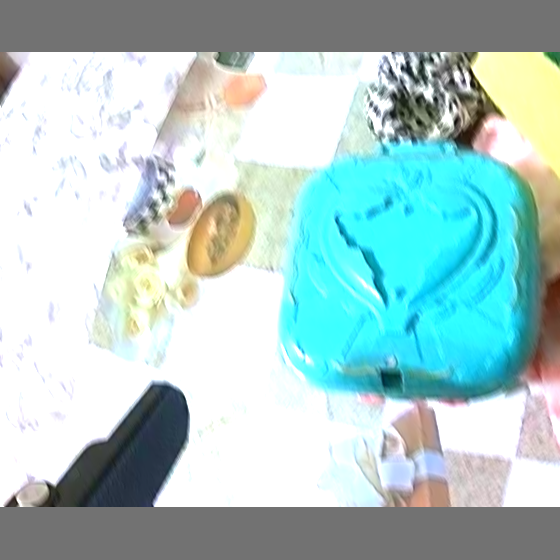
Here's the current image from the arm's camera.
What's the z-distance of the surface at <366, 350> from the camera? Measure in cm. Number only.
14.4
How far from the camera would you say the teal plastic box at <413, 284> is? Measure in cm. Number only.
14.2
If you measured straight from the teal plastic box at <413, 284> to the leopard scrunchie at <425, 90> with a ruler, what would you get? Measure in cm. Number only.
12.2
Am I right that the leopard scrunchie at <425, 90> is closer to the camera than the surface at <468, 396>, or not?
No.
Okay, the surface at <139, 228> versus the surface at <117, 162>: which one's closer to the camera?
surface at <139, 228>
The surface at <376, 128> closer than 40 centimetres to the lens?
Yes.
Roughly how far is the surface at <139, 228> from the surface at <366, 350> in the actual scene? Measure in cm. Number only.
20.1
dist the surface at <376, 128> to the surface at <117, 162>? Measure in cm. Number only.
21.7
